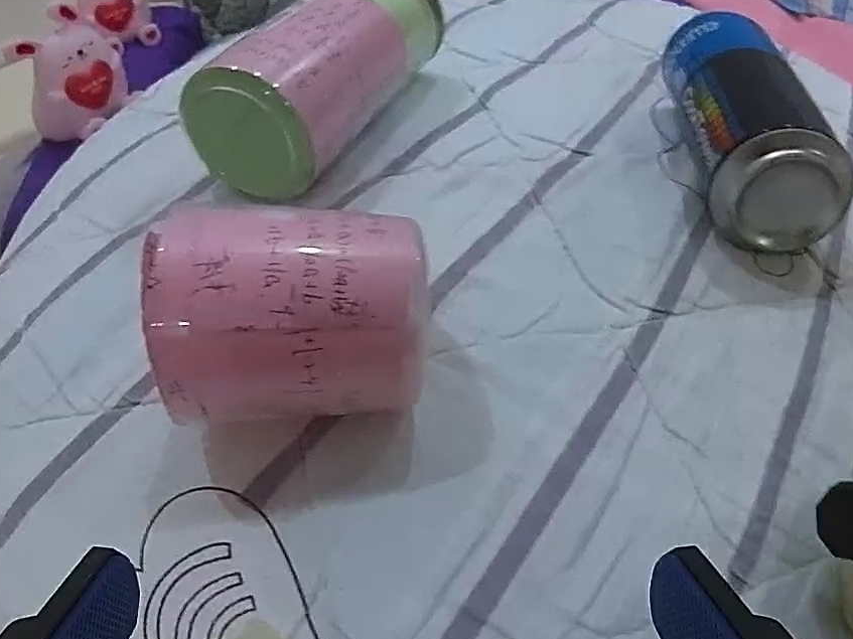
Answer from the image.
Q1. Is the pink cup neither right of the centre nor in the exact middle of the photo?
A1. yes

Q2. If this photo were printed on thin paper and viewed from the front, which side would the pink cup be on, right or left?
A2. left

